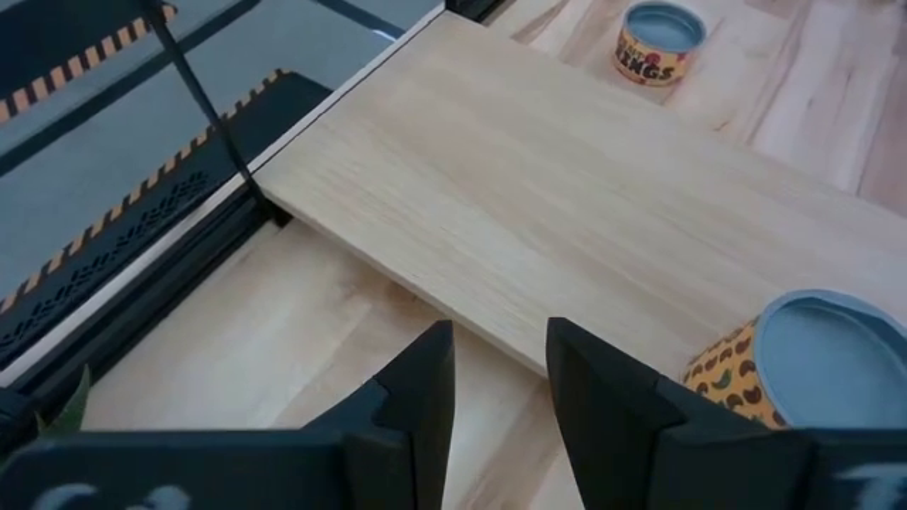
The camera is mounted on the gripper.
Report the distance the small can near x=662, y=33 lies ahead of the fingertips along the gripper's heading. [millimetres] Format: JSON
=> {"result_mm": 314}
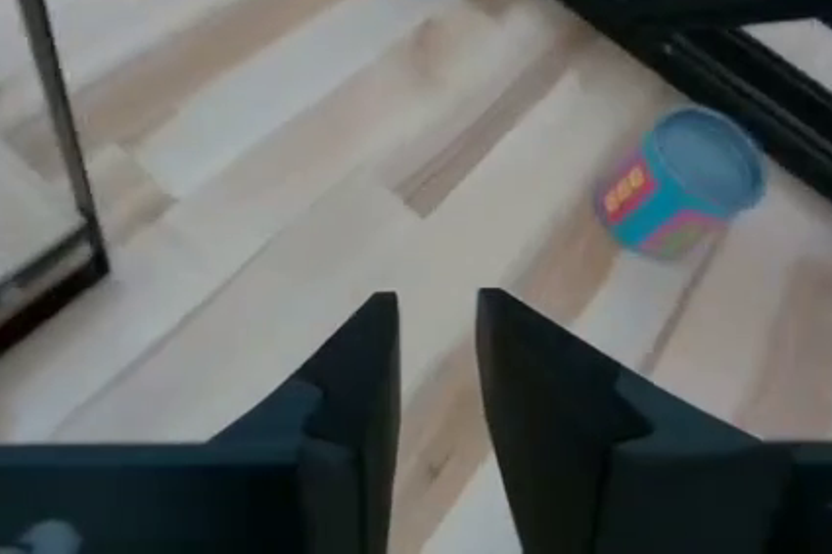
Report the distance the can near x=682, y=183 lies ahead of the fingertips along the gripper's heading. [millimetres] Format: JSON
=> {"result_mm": 192}
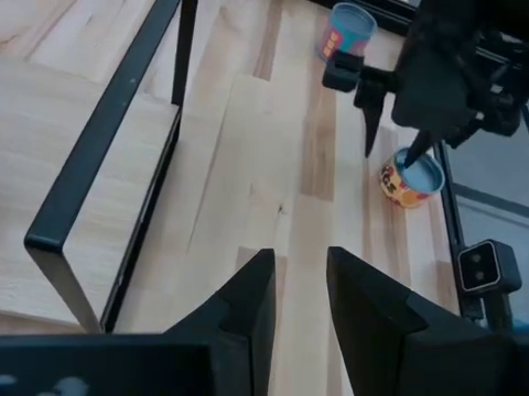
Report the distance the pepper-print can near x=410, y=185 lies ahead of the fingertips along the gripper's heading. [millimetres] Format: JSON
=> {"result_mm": 272}
